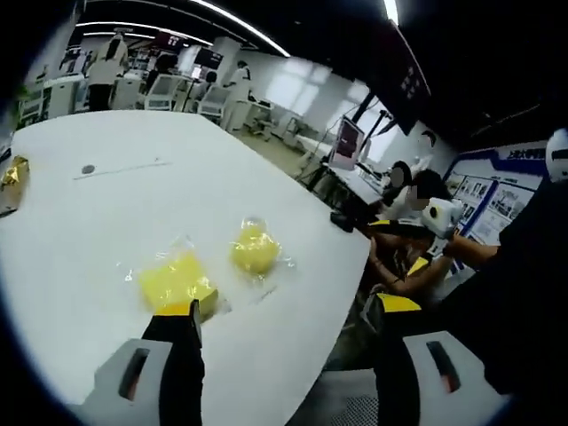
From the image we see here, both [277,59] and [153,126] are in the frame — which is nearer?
[153,126]

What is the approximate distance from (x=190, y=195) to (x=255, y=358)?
0.348 metres

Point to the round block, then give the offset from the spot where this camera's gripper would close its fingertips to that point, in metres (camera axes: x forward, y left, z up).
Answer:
[256,250], offset (0.178, 0.049, -0.011)

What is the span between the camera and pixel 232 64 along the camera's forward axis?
4643 millimetres

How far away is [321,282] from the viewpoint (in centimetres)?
36.7

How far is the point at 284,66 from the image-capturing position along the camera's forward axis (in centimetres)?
426.9

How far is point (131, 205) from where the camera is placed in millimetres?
267

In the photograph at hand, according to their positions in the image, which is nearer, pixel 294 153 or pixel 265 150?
pixel 265 150

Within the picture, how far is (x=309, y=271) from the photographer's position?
378mm

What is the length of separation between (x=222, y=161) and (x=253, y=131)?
4.129 metres

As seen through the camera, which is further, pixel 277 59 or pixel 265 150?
pixel 277 59

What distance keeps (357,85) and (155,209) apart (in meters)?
5.091

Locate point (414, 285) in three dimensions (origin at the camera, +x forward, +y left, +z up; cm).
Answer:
(62.0, -53.4, -30.5)

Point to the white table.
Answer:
(79, 221)

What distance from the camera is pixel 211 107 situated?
2493mm

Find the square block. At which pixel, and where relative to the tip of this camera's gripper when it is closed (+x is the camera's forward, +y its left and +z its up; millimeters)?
(174, 281), offset (60, 133, -32)

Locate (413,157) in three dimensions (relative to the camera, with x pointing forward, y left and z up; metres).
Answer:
(3.556, -2.941, 1.304)

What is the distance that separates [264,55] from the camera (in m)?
4.385

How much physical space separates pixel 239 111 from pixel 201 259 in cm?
376.9

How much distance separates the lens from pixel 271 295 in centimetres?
28.9
